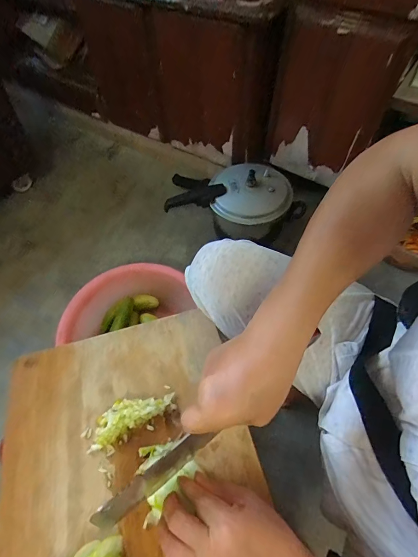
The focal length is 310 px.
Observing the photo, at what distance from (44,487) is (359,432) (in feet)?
1.17

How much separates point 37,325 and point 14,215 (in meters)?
0.39

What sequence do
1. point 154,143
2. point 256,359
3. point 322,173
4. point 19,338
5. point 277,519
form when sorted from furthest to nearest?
point 154,143 → point 322,173 → point 19,338 → point 277,519 → point 256,359

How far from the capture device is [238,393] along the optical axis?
254mm

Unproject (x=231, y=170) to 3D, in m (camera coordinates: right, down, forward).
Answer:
(0.068, -0.323, 0.924)

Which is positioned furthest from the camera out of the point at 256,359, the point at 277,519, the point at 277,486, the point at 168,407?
the point at 277,486

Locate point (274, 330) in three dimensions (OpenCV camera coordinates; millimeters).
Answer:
(56, 45, 268)

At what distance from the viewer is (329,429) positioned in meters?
0.39

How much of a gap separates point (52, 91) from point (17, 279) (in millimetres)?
838

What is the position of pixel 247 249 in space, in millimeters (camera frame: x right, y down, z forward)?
(52, -38, 412)

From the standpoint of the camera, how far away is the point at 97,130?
1245 millimetres

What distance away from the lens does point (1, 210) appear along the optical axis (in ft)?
3.30

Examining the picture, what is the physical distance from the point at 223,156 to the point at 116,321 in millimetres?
616

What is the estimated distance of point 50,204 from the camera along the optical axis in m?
1.02

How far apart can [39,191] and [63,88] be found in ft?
1.67

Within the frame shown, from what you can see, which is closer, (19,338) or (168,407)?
(168,407)

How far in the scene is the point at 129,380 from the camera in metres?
0.41

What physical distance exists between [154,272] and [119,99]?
690mm

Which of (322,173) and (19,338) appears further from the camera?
(322,173)

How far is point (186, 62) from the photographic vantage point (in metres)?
0.81

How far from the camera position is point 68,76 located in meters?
1.19

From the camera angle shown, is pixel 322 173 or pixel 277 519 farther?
pixel 322 173

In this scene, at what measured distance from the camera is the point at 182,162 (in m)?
1.16
